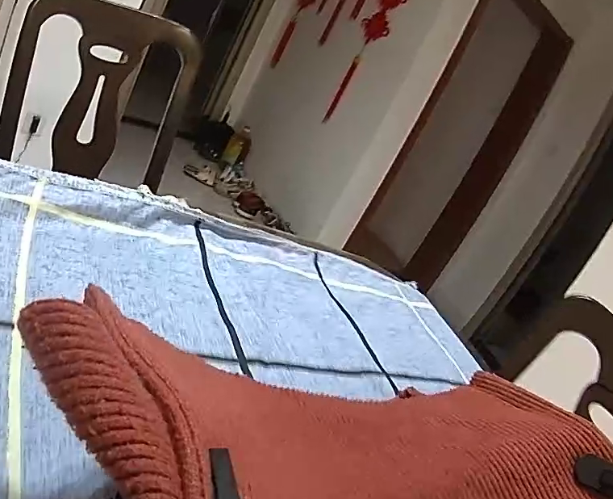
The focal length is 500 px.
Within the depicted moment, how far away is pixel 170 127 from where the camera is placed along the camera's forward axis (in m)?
1.080

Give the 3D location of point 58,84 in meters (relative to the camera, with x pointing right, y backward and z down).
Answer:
(-0.868, -1.613, -0.649)

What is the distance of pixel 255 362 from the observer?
0.377 meters

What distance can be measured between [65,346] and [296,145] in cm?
287.2

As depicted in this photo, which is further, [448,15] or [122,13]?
[448,15]

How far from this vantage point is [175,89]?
3.486 ft

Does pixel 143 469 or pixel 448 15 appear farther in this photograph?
pixel 448 15

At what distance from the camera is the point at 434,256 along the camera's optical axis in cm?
319.9

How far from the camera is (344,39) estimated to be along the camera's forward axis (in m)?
2.723

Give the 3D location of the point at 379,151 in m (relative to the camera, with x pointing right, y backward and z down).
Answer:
(0.380, -2.462, -0.492)

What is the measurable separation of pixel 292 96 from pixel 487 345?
1978mm

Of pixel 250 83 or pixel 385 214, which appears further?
pixel 250 83

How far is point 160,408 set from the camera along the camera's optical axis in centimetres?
11.1

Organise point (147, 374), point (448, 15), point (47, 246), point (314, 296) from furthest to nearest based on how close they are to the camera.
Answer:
point (448, 15) > point (314, 296) > point (47, 246) > point (147, 374)

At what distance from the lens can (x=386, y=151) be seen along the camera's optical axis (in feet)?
8.159

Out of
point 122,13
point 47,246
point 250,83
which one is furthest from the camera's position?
point 250,83

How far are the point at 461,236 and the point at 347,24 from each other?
1437 mm

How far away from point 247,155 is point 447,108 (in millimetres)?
1364

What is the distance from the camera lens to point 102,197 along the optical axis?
434 mm

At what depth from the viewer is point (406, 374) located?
1.631 feet

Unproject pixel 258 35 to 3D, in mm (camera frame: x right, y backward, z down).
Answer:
(-261, -3367, -1553)

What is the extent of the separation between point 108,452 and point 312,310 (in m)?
0.410

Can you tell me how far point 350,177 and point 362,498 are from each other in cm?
238.9
